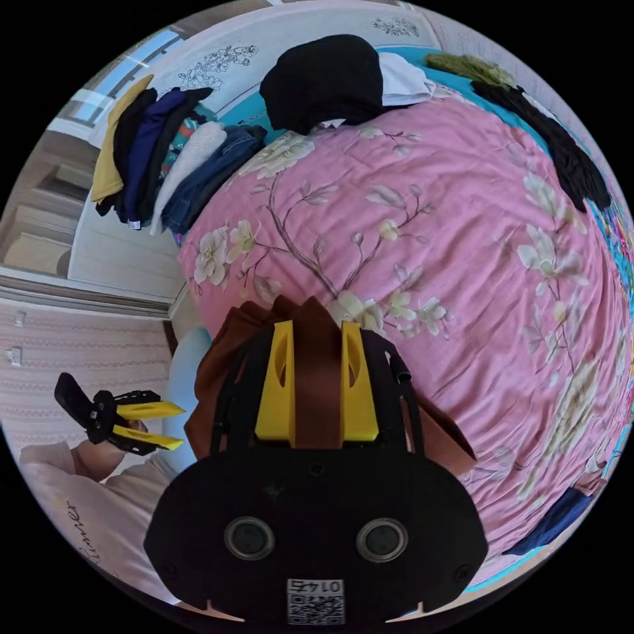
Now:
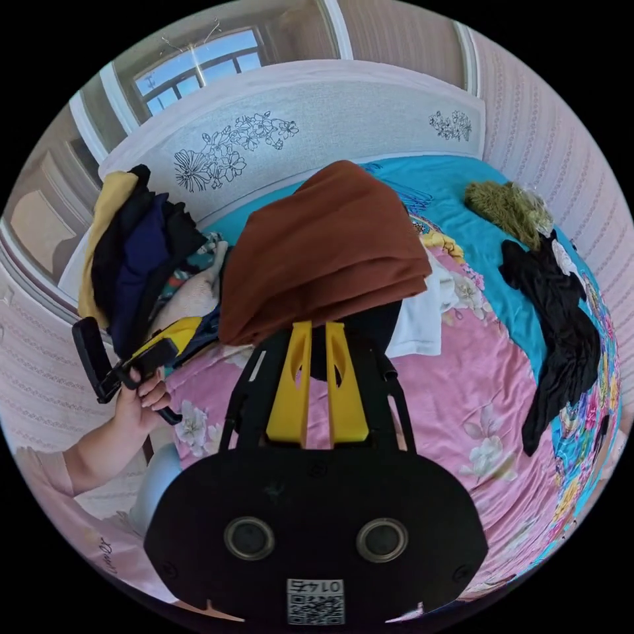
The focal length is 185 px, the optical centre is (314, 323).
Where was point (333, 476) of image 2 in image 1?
on the gripper
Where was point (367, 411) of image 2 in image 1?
on the gripper
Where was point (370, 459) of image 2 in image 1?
on the gripper
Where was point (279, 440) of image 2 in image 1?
on the gripper
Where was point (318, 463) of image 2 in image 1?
on the gripper
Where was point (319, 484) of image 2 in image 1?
on the gripper
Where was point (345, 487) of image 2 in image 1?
on the gripper
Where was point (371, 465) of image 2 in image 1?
on the gripper
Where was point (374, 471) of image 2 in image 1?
on the gripper
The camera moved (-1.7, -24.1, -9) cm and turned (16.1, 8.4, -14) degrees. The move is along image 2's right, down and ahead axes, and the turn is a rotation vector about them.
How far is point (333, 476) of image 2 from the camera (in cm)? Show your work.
Match in image 1: it moves with the camera, so can't triangulate
Depth by eye ~ 4.2 cm
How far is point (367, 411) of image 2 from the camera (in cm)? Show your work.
Match in image 1: it moves with the camera, so can't triangulate
Depth by eye ~ 6.6 cm
